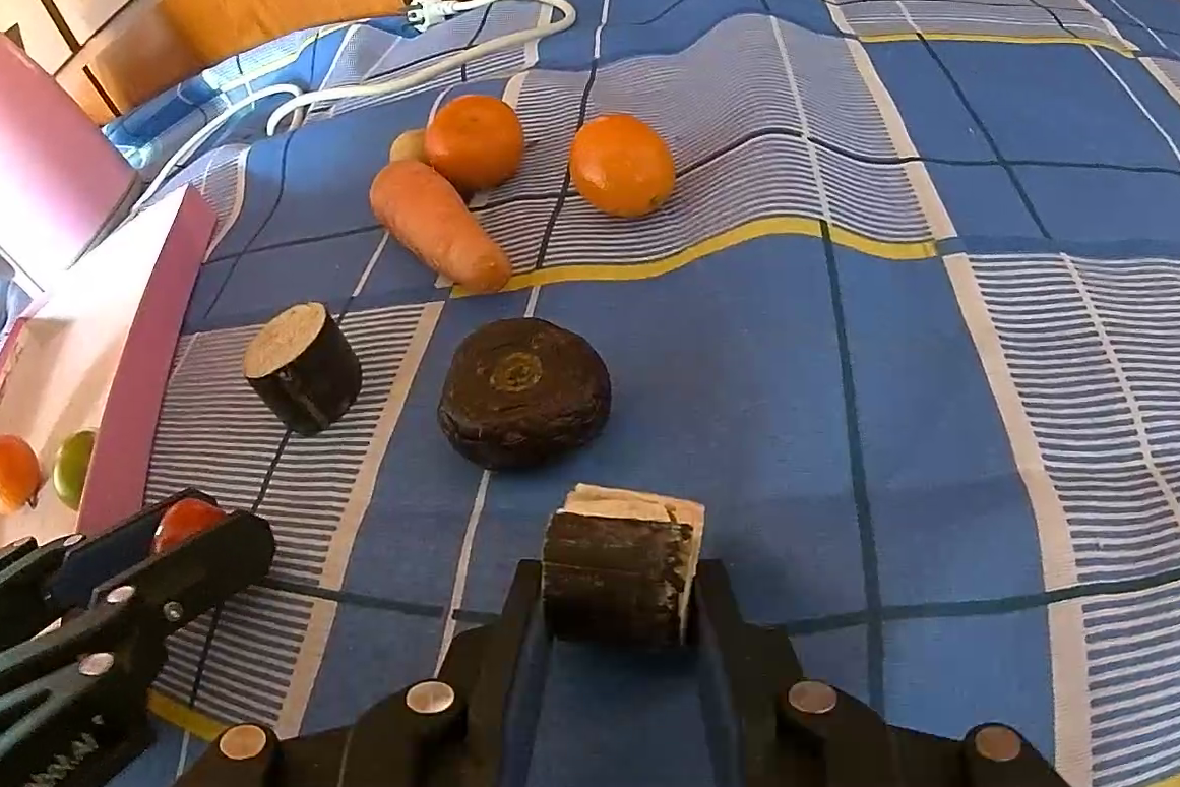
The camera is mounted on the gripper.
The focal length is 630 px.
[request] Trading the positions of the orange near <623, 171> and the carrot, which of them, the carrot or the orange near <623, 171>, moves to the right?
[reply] the carrot
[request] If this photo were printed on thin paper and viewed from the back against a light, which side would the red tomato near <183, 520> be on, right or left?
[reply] right
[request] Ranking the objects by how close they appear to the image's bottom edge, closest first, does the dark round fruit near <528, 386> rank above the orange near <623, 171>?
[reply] yes
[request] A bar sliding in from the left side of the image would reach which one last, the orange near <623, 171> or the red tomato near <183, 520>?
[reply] the orange
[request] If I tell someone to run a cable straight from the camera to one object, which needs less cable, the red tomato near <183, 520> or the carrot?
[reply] the red tomato
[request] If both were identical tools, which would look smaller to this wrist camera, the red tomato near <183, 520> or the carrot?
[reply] the carrot
